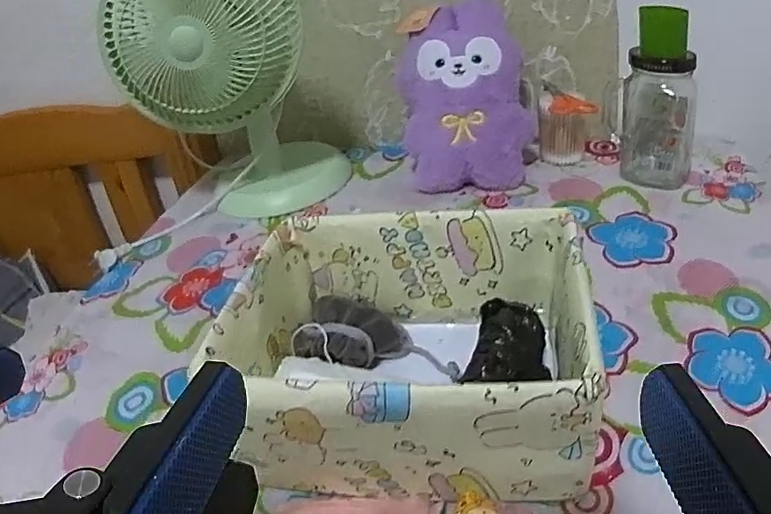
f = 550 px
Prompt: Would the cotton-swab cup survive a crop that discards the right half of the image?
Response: no

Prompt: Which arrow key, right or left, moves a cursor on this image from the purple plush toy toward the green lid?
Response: right

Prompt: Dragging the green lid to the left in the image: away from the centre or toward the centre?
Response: toward the centre

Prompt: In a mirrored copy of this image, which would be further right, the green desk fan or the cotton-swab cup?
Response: the green desk fan

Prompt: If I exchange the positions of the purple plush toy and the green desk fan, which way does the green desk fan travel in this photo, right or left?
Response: right

